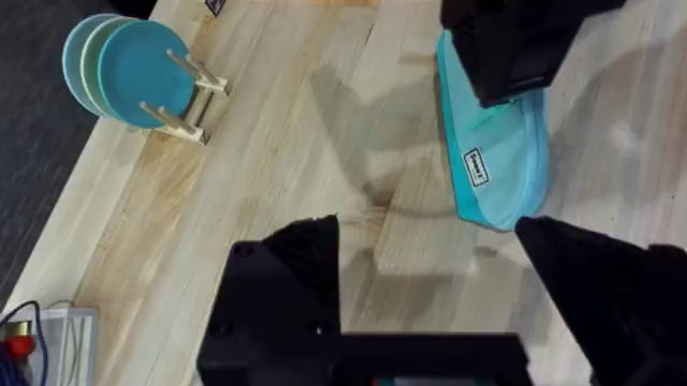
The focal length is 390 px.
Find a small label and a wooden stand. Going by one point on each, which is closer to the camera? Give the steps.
Small label: pixel (473, 160), depth: about 35.1 cm
Wooden stand: pixel (177, 128), depth: about 45.2 cm
Comparison: 35.1 < 45.2
Closer: small label
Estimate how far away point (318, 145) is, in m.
0.439
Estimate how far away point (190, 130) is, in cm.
45.4
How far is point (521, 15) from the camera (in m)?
0.177
